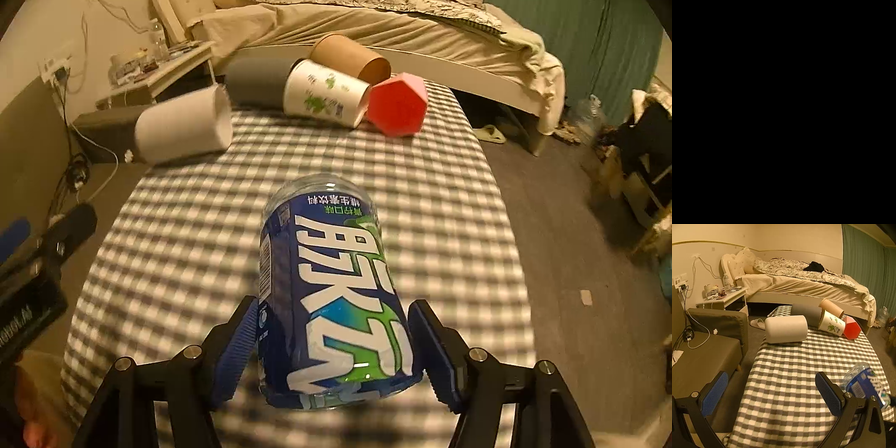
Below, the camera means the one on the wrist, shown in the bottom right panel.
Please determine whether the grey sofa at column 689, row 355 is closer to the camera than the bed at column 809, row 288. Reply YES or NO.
YES
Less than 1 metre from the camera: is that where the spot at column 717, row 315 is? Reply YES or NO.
YES
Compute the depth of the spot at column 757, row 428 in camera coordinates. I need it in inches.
4.6 inches
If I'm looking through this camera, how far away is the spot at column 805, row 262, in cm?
155.9 centimetres
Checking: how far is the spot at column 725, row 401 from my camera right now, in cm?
49.1 centimetres
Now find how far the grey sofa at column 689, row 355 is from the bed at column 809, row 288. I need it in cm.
128.1 centimetres
